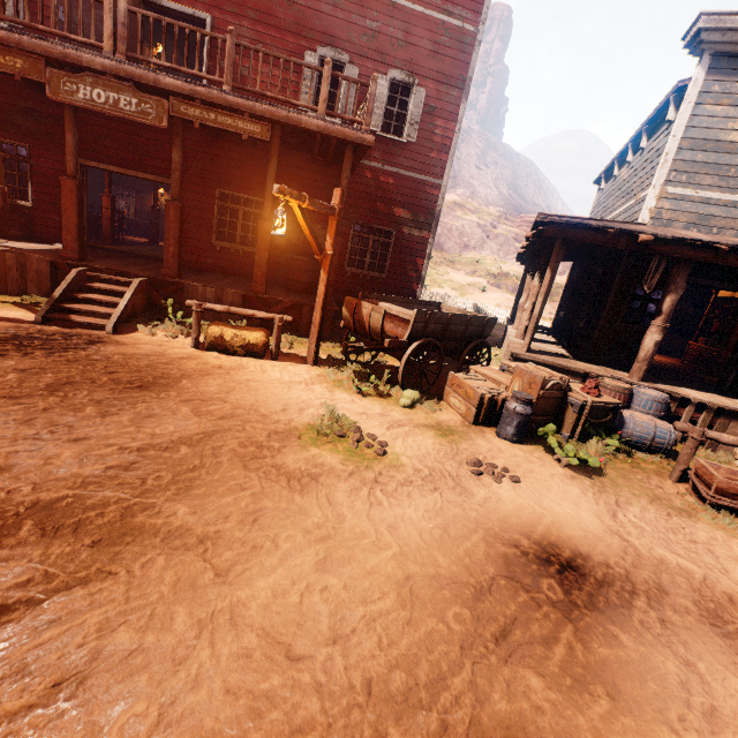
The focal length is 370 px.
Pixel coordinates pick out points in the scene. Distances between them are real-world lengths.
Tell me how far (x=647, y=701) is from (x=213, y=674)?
8.78 feet

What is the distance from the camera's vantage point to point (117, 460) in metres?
3.54

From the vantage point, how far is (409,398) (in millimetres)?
6480

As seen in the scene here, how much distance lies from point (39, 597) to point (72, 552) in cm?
35

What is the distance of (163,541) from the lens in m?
2.77

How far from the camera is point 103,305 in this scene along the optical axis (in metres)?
8.34

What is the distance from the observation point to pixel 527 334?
8211 millimetres

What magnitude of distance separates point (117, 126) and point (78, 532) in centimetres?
1135

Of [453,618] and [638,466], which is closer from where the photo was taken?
[453,618]

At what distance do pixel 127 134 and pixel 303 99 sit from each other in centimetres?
482

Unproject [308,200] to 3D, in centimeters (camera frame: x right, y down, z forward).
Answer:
(-99, -275, 601)

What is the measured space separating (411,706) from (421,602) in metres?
0.69

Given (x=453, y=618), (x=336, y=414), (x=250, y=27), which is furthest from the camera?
(x=250, y=27)

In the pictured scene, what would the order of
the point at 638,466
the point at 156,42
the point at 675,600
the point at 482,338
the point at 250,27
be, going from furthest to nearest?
the point at 156,42 > the point at 250,27 > the point at 482,338 > the point at 638,466 > the point at 675,600

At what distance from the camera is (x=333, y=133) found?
308 inches

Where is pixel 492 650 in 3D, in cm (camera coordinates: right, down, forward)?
(82, 187, 245)

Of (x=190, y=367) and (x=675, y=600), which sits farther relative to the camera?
(x=190, y=367)

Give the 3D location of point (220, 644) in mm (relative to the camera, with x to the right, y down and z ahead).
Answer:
(-869, 1613, 2164)

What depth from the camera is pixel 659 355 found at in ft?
46.3

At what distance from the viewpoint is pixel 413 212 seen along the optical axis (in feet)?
38.5

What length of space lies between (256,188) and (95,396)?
27.3 feet

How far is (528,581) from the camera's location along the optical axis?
3.12 m

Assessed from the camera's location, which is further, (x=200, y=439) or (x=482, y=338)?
(x=482, y=338)
